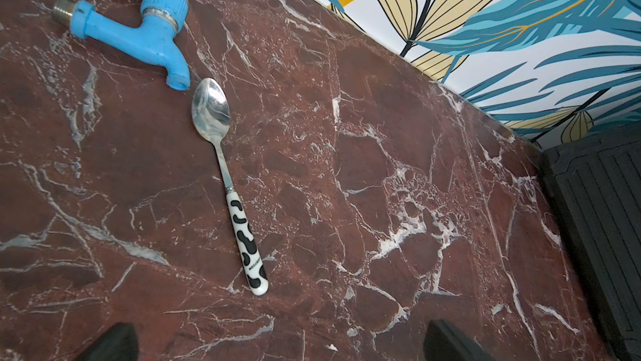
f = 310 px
left/right distance from the fingertips to the spoon at pixel 210,108
Report lengths in centimeters. Return JSON. Use signs: + is left.
Answer: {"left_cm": 6.2}
How much approach distance remains between the fingertips and the blue tap (centimeters)? Return JSON.
Answer: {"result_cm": 21.1}
Could you tell me the side and height adjustment to line the gripper up with the blue tap (centimeters)? Return JSON. Use signs: + is left and up.
Answer: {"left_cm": 11.3, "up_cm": 5.5}
What distance separates the spoon at pixel 210,108 from the camera (centimeters)? Return JSON.
Answer: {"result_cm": 27.3}
